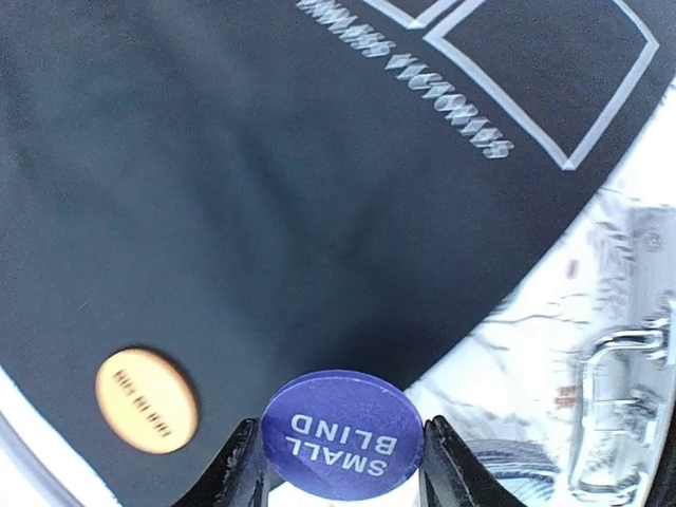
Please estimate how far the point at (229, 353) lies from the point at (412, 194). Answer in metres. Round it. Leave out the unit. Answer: 0.09
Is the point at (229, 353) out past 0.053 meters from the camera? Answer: Yes.
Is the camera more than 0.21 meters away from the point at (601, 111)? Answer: No.
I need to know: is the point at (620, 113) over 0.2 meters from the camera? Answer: No.
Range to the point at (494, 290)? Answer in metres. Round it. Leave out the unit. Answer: 0.12
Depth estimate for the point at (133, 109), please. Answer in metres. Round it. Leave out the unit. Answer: 0.12
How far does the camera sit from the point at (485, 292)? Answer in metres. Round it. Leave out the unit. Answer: 0.12
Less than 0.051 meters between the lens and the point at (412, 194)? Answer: No.
